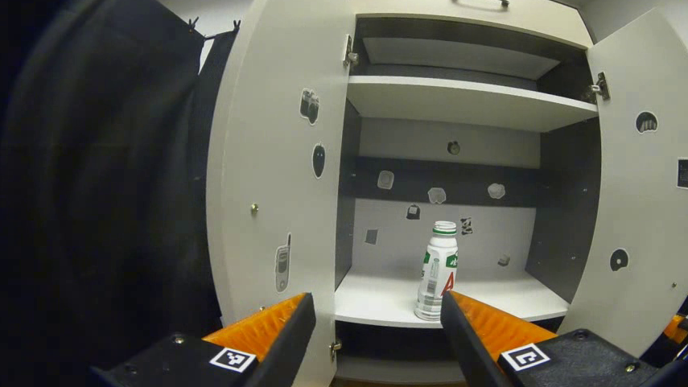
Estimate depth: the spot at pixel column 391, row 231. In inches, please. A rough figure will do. 25 inches.
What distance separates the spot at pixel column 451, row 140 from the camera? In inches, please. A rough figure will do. 23 inches.
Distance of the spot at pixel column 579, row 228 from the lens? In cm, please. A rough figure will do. 34 centimetres.
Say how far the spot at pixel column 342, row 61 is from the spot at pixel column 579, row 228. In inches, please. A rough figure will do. 22 inches.
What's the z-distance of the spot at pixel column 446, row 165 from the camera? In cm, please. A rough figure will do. 60 centimetres.
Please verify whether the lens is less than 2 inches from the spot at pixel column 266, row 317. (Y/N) N.
